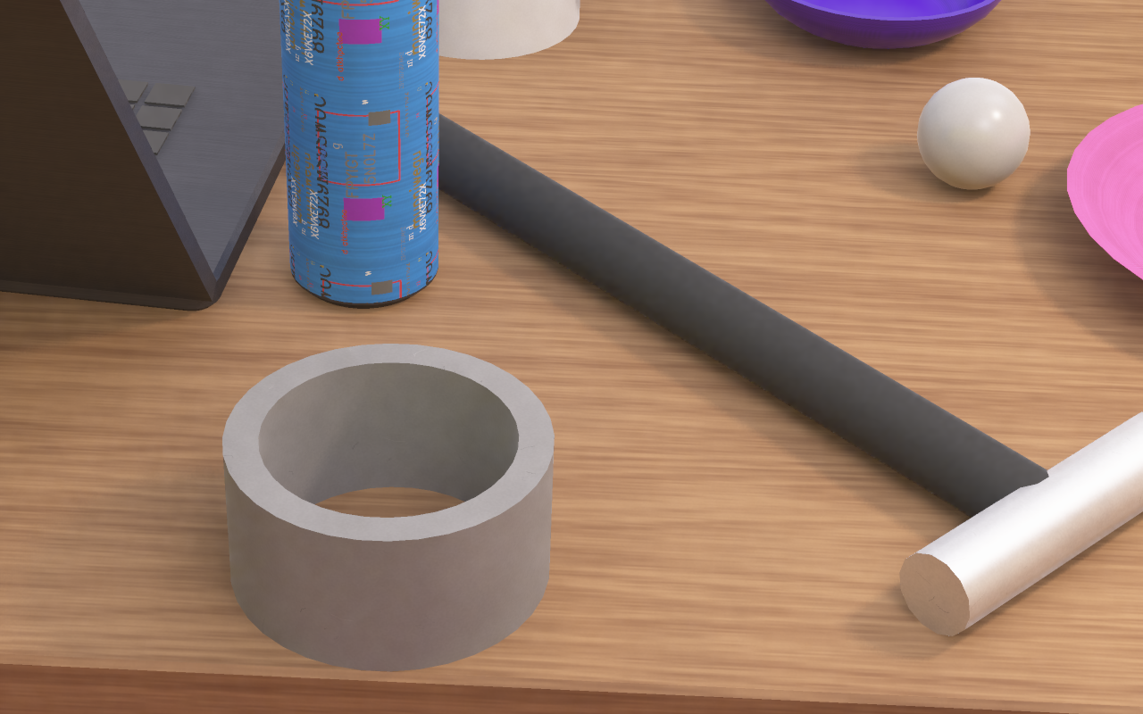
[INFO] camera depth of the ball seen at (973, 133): 88.5 cm
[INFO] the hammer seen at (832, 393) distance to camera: 76.3 cm
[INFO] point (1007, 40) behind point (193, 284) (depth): 21.4 cm
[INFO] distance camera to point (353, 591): 66.0 cm
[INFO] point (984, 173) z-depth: 89.2 cm
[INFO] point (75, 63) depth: 65.8 cm
